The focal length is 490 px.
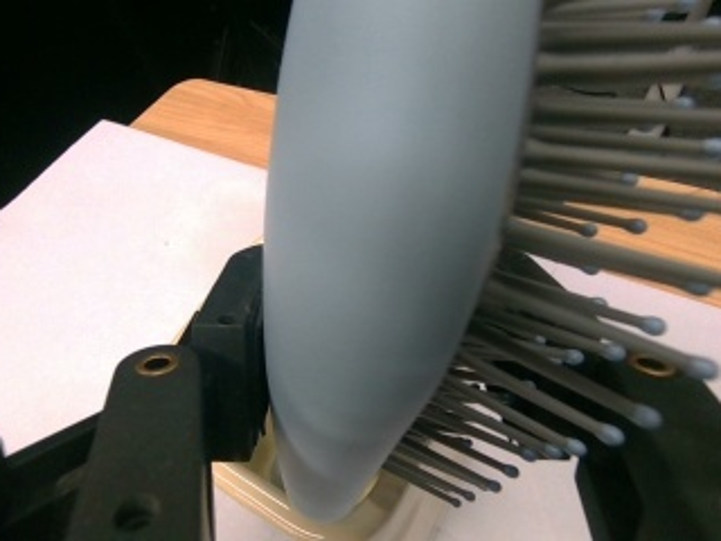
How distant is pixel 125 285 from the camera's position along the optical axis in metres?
0.311

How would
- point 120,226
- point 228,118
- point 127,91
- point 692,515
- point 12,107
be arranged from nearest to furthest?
point 692,515
point 120,226
point 228,118
point 12,107
point 127,91

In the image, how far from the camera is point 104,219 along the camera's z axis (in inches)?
13.81

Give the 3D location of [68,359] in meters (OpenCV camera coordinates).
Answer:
(-0.175, 0.053, 0.283)

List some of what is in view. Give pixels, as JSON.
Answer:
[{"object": "pale blue-grey hairbrush", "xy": [377, 246]}]

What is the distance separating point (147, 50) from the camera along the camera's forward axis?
3.735 ft

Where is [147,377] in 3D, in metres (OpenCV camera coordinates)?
(-0.030, 0.015, 0.068)

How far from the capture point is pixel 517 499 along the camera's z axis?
0.207m

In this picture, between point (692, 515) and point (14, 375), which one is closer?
point (692, 515)

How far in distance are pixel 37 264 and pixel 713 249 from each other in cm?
43.0

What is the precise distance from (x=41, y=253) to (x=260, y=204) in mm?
165

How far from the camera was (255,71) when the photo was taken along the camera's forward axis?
136.2cm

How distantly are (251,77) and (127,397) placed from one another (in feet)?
4.768

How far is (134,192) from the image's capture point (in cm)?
36.3

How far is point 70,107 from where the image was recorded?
998 mm

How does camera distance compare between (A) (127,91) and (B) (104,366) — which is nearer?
(B) (104,366)

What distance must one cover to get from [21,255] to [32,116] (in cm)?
76.7

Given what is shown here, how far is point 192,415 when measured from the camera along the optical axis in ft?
0.199
